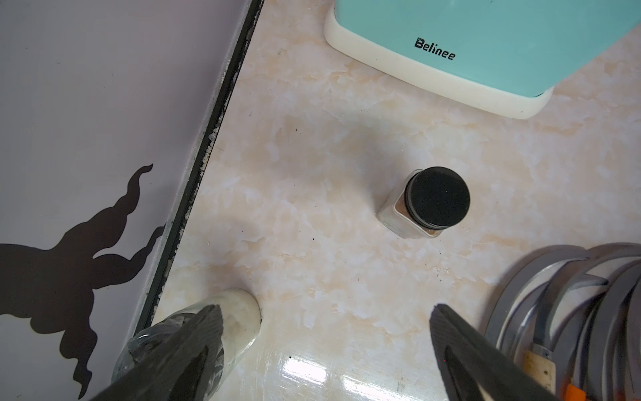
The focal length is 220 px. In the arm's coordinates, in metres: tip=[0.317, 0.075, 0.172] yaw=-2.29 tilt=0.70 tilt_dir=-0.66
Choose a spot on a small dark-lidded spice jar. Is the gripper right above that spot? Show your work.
Small dark-lidded spice jar: at (426, 205)
Going straight down, the gripper lands at: (330, 275)
Offset right in the image: about 0.069 m
Offset up in the image: about 0.054 m
Image right, in the arm's axes = (cos(yaw), sin(yaw)) = (cos(-2.29), sin(-2.29)) = (-0.659, -0.752)
Image up, in the arm's axes = (-sin(yaw), cos(yaw)) = (0.752, -0.659)
Move = offset right * image right + offset up * image up = 0.069 * (-0.659, -0.752) + 0.054 * (0.752, -0.659) = (-0.005, -0.087) m
New position = tip + move = (0.317, 0.075) + (-0.005, -0.087) = (0.312, -0.012) m
Length of the move = sqrt((-0.005)^2 + (-0.087)^2) = 0.087 m
Lined up (within 0.02 m)? 0.087 >= 0.02, so no
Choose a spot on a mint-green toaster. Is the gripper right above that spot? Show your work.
Mint-green toaster: at (490, 53)
Going straight down, the gripper lands at: (330, 275)
Offset right in the image: about 0.156 m
Offset up in the image: about 0.195 m
Image right, in the arm's axes = (cos(yaw), sin(yaw)) = (cos(-2.29), sin(-2.29)) = (-0.659, -0.752)
Image up, in the arm's axes = (-sin(yaw), cos(yaw)) = (0.752, -0.659)
Move = offset right * image right + offset up * image up = 0.156 * (-0.659, -0.752) + 0.195 * (0.752, -0.659) = (0.044, -0.246) m
New position = tip + move = (0.317, 0.075) + (0.044, -0.246) = (0.361, -0.171) m
Length of the move = sqrt(0.044^2 + (-0.246)^2) = 0.250 m
Lined up (within 0.02 m)? 0.250 >= 0.02, so no
